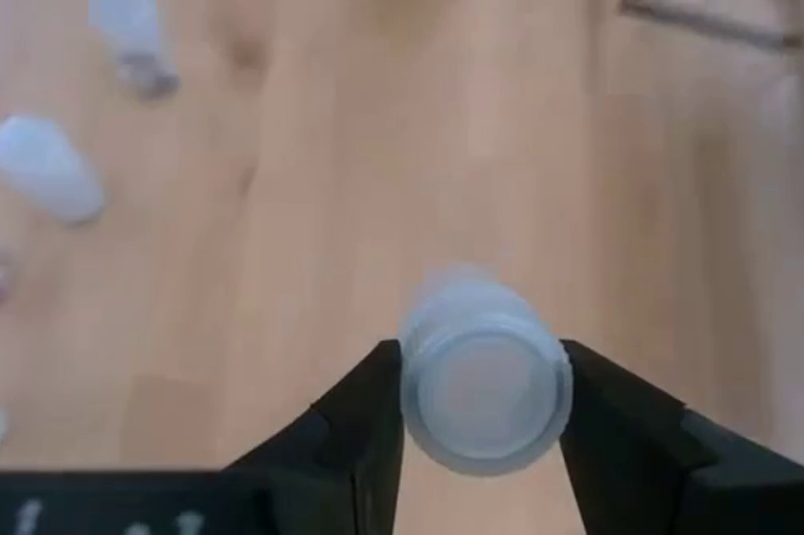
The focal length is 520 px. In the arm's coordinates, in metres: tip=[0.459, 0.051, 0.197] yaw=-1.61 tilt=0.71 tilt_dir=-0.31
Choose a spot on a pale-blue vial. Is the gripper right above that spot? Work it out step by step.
Pale-blue vial: at (483, 378)
Going straight down, the gripper lands at: (471, 378)
Error right in the image: about -0.003 m
Error up in the image: about -0.002 m
Image right, in the arm's axes = (cos(yaw), sin(yaw)) = (cos(-1.61), sin(-1.61)) = (-0.039, -0.999)
Image up, in the arm's axes = (-sin(yaw), cos(yaw)) = (0.999, -0.039)
Move = error right * image right + error up * image up = -0.003 * (-0.039, -0.999) + (-0.002) * (0.999, -0.039) = (-0.002, 0.003) m
New position = tip + move = (0.459, 0.051) + (-0.002, 0.003) = (0.457, 0.054) m
Distance to move = sqrt((-0.002)^2 + 0.003^2) = 0.004 m
Lined up (within 0.02 m)? 0.004 < 0.02, so yes
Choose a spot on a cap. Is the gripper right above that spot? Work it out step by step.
Cap: at (410, 386)
Going straight down, the gripper lands at: (471, 378)
Error right in the image: about -0.016 m
Error up in the image: about -0.004 m
Image right, in the arm's axes = (cos(yaw), sin(yaw)) = (cos(-1.61), sin(-1.61)) = (-0.039, -0.999)
Image up, in the arm's axes = (-sin(yaw), cos(yaw)) = (0.999, -0.039)
Move = error right * image right + error up * image up = -0.016 * (-0.039, -0.999) + (-0.004) * (0.999, -0.039) = (-0.003, 0.016) m
New position = tip + move = (0.459, 0.051) + (-0.003, 0.016) = (0.456, 0.067) m
Distance to move = sqrt((-0.003)^2 + 0.016^2) = 0.016 m
Lined up (within 0.02 m)? 0.016 < 0.02, so yes
